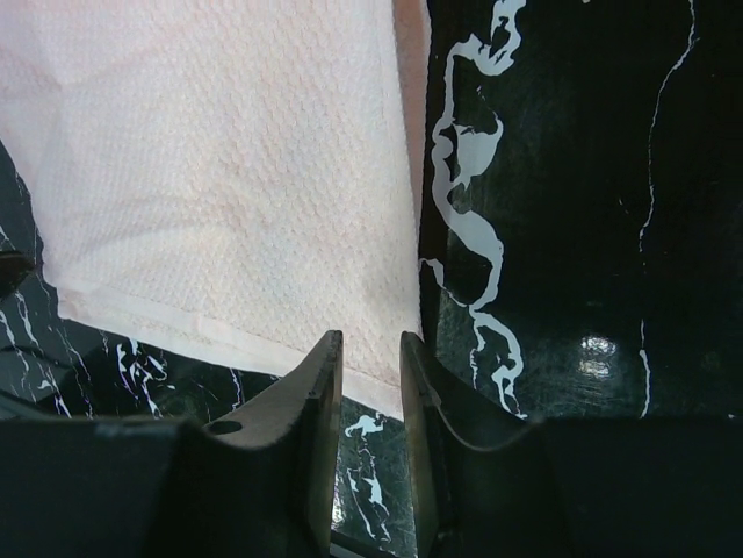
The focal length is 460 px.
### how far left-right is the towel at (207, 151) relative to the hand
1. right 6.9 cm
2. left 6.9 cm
2.

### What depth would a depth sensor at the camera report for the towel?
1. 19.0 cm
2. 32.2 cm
1.

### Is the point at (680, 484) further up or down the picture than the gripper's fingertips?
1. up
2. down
2.

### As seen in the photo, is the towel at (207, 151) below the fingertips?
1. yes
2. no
2.

